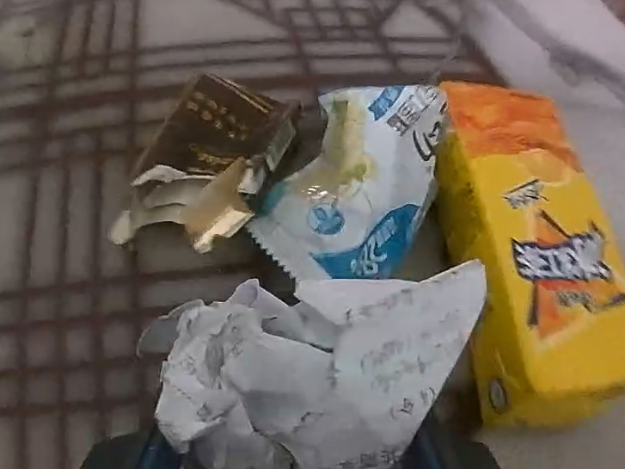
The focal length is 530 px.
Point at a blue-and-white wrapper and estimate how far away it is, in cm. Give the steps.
Location: (360, 195)
Endpoints: (315, 156), (425, 214)
Size in the image = √((425 − 315)² + (214 − 156)²) = 124 px
Physical size ≈ 4.3 cm
Depth = focal length × physical size ÷ size in the image = 530 × 4.3 ÷ 124 = 18.4 cm
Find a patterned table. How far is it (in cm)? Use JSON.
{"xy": [33, 221], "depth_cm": 19.4}
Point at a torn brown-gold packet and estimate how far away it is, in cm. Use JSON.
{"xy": [205, 152], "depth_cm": 19.4}
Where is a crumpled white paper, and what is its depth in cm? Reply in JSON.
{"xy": [309, 385], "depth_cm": 9.8}
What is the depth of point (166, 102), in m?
0.234
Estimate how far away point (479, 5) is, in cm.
31.5
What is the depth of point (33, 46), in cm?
25.5
